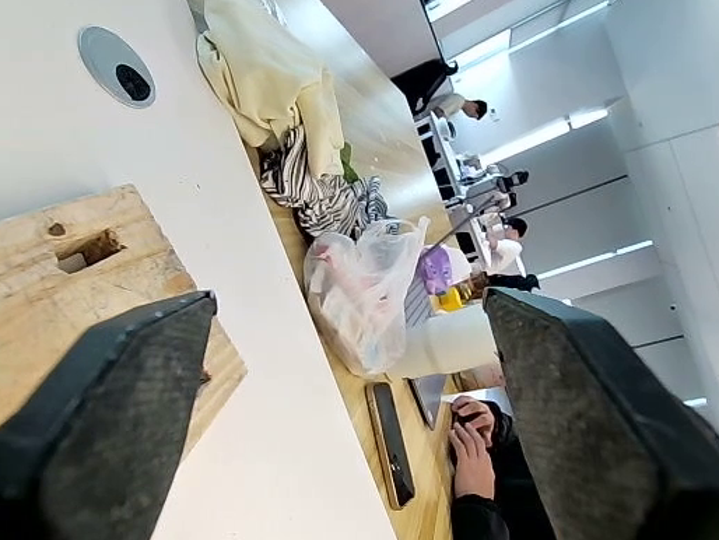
Query: Distance of the spot at pixel <547, 477> from the lens? Round it.
Result: 7 cm.
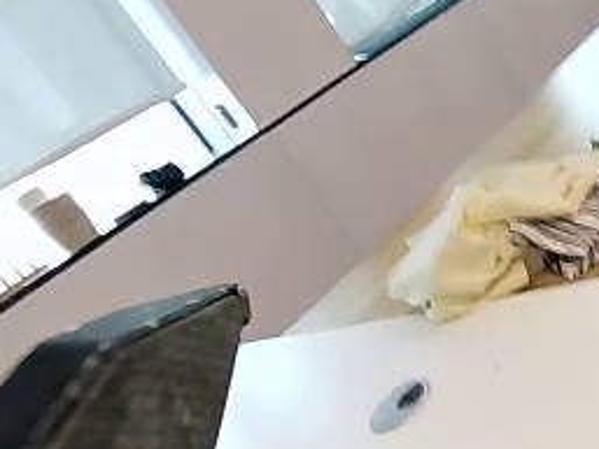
Query: Distance of the spot at pixel <108, 375> from the lens? Round it.
Result: 7 cm.
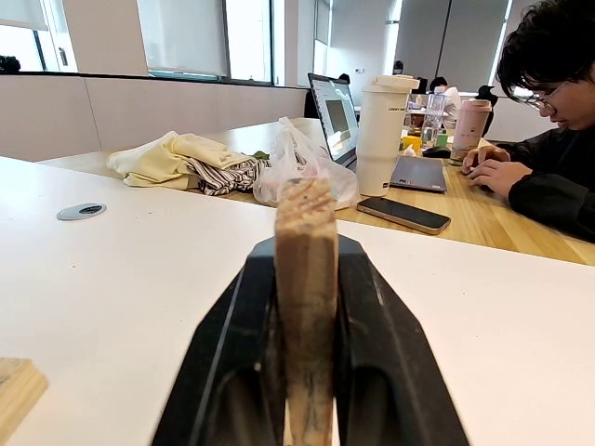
Query: Distance of the spot at pixel <582, 405> from the lens? Round it.
Result: 18 cm.
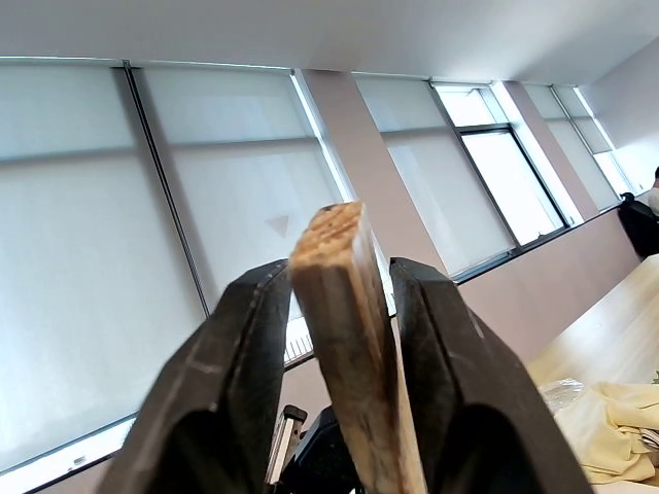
Query: Distance of the spot at pixel <615, 394> from the lens? Round it.
Result: 51 cm.
